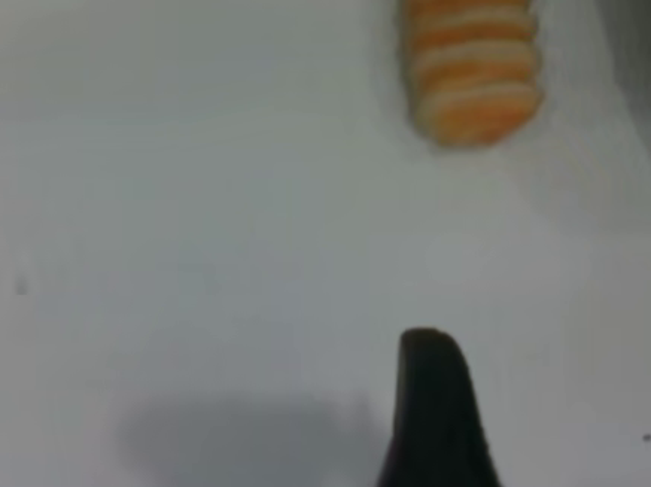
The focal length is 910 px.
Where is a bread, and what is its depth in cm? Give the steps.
Position in the image: (471, 60)
Edges: (403, 7), (531, 1)
Span in pixels = sqrt((531 - 403)**2 + (7 - 1)**2) = 128 px
Physical span ~ 6.1 cm
Distance from the camera = focal length * physical span / span in pixels = 910 * 6.1 / 128 = 43.4 cm
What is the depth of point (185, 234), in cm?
44.2
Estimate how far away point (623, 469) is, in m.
0.41
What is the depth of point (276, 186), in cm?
44.8
